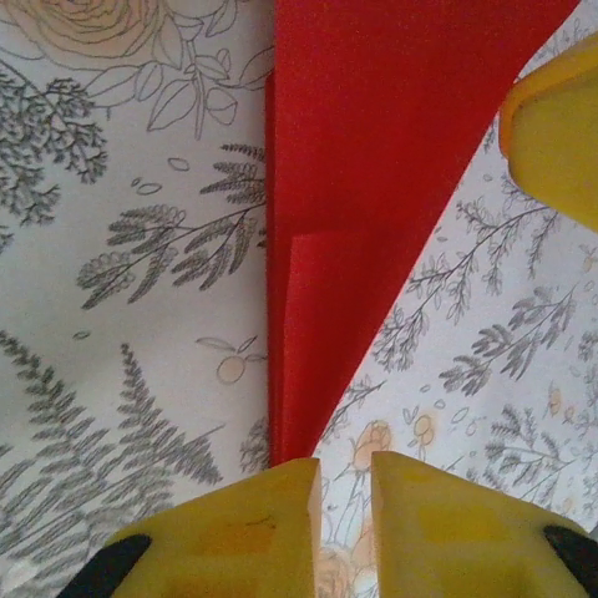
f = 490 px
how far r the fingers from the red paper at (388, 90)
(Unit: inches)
4.6
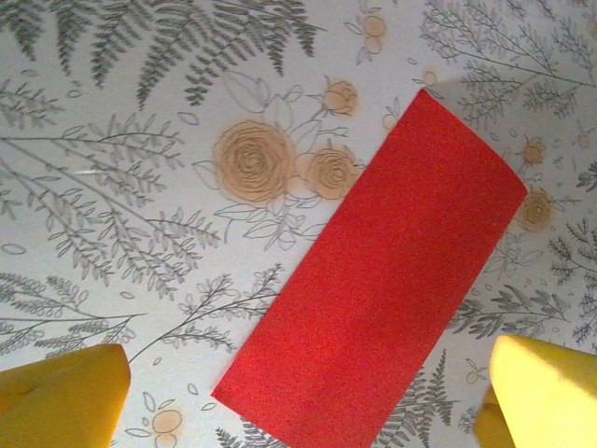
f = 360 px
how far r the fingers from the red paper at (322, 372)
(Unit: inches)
4.3
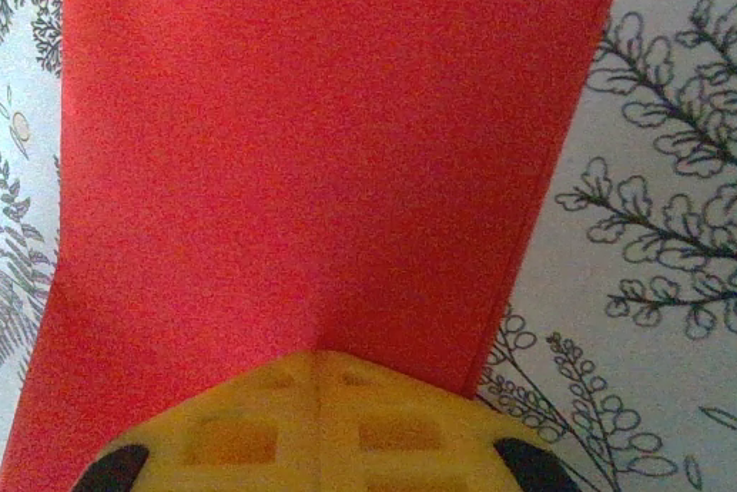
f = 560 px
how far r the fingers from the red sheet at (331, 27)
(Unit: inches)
2.3
